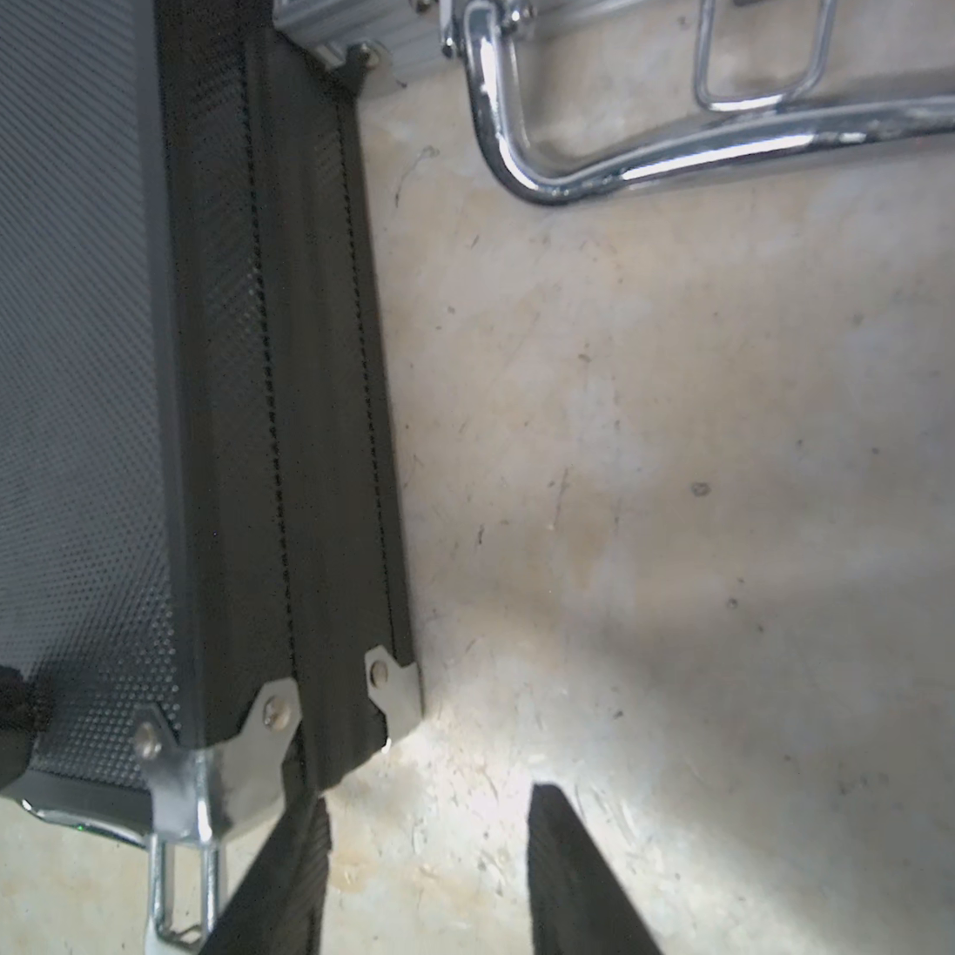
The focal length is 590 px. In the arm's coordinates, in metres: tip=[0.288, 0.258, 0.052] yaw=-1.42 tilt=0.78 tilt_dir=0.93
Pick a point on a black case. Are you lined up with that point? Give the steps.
Black case: at (97, 478)
Going straight down, the gripper lands at: (540, 714)
Offset right in the image ≈ -0.071 m
Offset up in the image ≈ 0.047 m
Image right, in the arm's axes = (cos(yaw), sin(yaw)) = (cos(-1.42), sin(-1.42)) = (0.150, -0.989)
Image up, in the arm's axes = (-sin(yaw), cos(yaw)) = (0.989, 0.150)
Move = offset right * image right + offset up * image up = -0.071 * (0.150, -0.989) + 0.047 * (0.989, 0.150) = (0.036, 0.077) m
Goal = tip + move = (0.288, 0.258) + (0.036, 0.077) = (0.324, 0.335) m
Length of the move = sqrt(0.036^2 + 0.077^2) = 0.085 m
Lined up (within 0.02 m)? 0.085 >= 0.02, so no
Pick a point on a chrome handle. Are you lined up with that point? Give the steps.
Chrome handle: at (805, 130)
Going straight down, the gripper lands at: (540, 714)
Offset right in the image ≈ 0.052 m
Offset up in the image ≈ 0.101 m
Image right, in the arm's axes = (cos(yaw), sin(yaw)) = (cos(-1.42), sin(-1.42)) = (0.150, -0.989)
Image up, in the arm's axes = (-sin(yaw), cos(yaw)) = (0.989, 0.150)
Move = offset right * image right + offset up * image up = 0.052 * (0.150, -0.989) + 0.101 * (0.989, 0.150) = (0.108, -0.036) m
Goal = tip + move = (0.288, 0.258) + (0.108, -0.036) = (0.396, 0.222) m
Length of the move = sqrt(0.108^2 + (-0.036)^2) = 0.114 m
Lined up (within 0.02 m)? 0.114 >= 0.02, so no
